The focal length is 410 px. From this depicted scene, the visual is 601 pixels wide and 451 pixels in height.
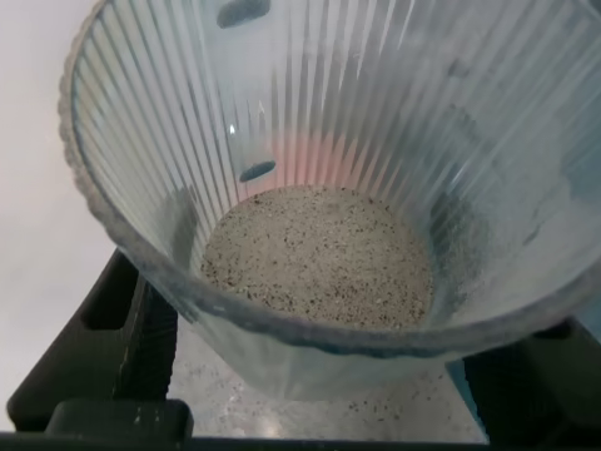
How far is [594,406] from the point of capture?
70 mm

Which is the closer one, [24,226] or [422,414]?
[422,414]

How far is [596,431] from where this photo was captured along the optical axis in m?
0.068

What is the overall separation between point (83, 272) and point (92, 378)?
1.203 feet

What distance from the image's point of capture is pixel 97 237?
36.9 cm

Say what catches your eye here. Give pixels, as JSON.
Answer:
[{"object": "cup", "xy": [359, 163]}, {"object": "powder", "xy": [314, 256]}]

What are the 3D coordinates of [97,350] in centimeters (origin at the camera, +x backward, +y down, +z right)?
(-7.1, 2.3, -3.7)

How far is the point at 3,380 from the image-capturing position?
1.380 ft

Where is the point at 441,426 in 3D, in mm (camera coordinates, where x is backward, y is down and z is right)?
(-250, 122, 85)

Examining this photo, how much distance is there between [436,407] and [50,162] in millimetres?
322

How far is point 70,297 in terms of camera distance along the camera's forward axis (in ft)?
1.304

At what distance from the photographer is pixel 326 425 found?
289 millimetres

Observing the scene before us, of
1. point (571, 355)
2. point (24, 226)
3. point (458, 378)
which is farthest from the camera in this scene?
point (24, 226)

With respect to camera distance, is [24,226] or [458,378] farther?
[24,226]

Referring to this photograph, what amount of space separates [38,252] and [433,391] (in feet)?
1.103

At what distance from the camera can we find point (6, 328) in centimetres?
37.7

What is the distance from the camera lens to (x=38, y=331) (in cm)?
40.2

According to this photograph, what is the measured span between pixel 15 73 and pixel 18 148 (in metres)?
0.055
